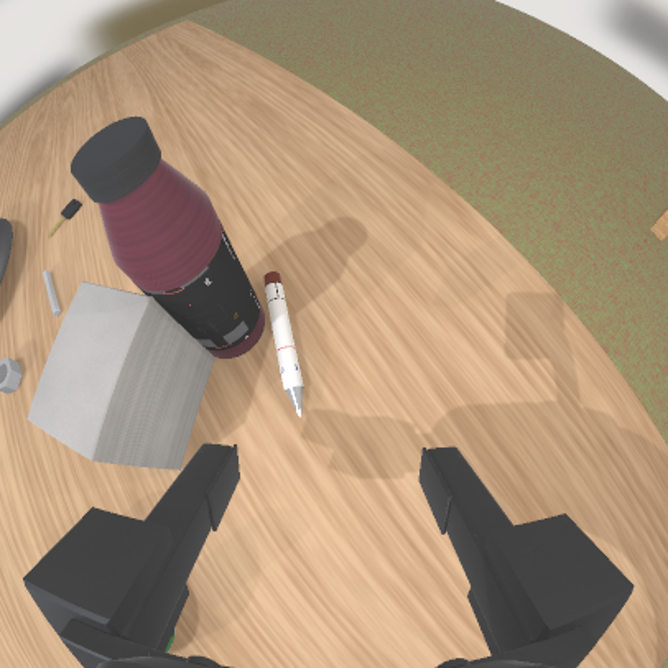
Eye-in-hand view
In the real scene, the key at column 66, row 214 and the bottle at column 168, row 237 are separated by 281 mm, point to point.
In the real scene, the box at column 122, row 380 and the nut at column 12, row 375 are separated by 191 mm, point to point.
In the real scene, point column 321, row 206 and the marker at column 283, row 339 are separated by 113 mm, point to point.
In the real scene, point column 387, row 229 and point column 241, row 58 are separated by 387 mm, point to point.
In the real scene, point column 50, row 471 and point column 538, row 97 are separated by 2507 mm, point to point.
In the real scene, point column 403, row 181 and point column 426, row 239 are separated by 60 mm, point to point.
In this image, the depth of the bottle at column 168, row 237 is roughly 110 mm.
